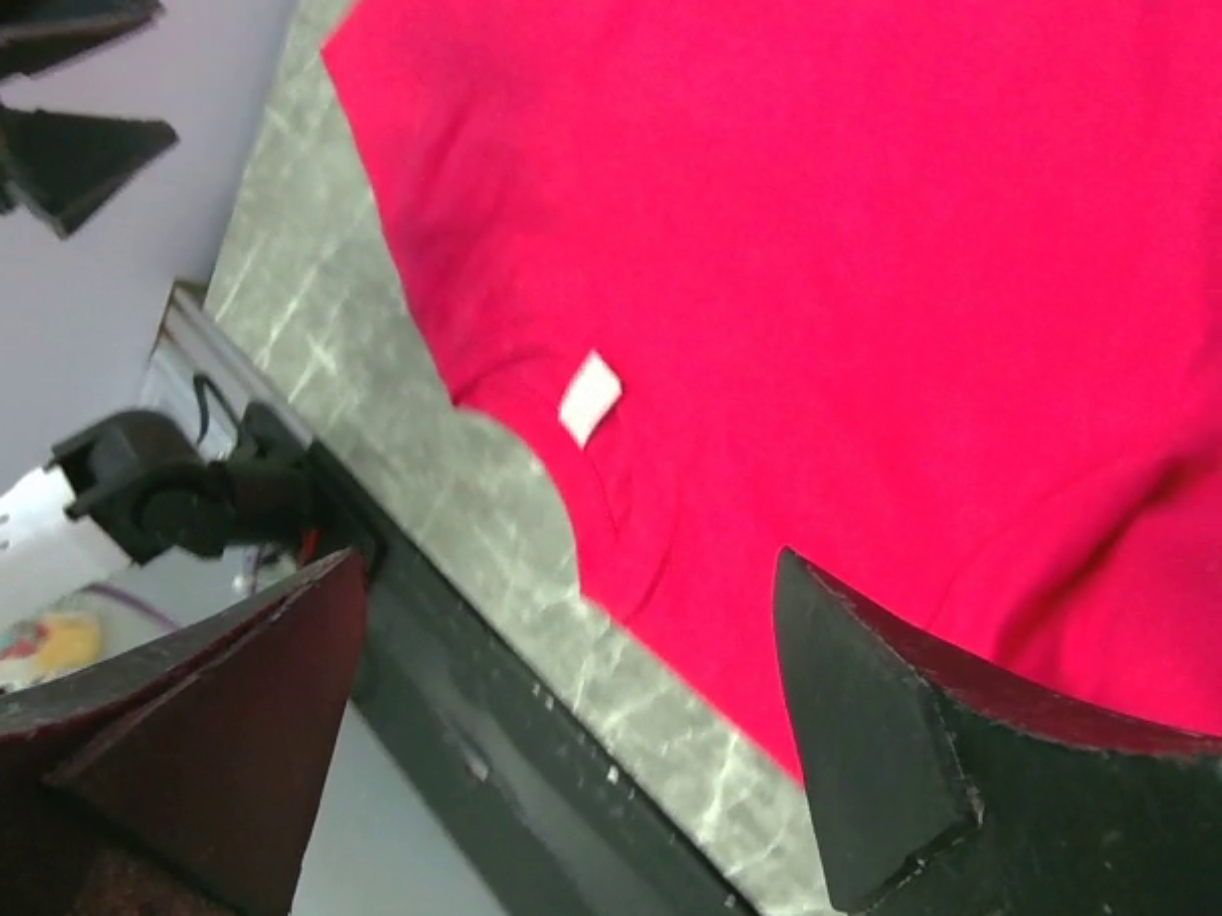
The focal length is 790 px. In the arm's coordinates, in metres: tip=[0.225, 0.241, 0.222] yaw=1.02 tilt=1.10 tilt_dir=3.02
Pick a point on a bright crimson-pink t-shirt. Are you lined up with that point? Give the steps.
Bright crimson-pink t-shirt: at (884, 244)
Where the gripper would land if lowered straight down: (922, 547)
Offset right in the image ≈ -0.010 m
Offset up in the image ≈ 0.124 m
Image right, in the arm's axes = (cos(yaw), sin(yaw)) = (cos(1.02), sin(1.02)) = (0.523, 0.852)
Image up, in the arm's axes = (-sin(yaw), cos(yaw)) = (-0.852, 0.523)
Move = offset right × image right + offset up × image up = -0.010 × (0.523, 0.852) + 0.124 × (-0.852, 0.523) = (-0.111, 0.056) m
Goal = tip + move = (0.225, 0.241) + (-0.111, 0.056) = (0.114, 0.297) m
Length of the move = √((-0.111)² + 0.056²) = 0.124 m
Lined up (within 0.02 m)? 0.124 ≥ 0.02, so no
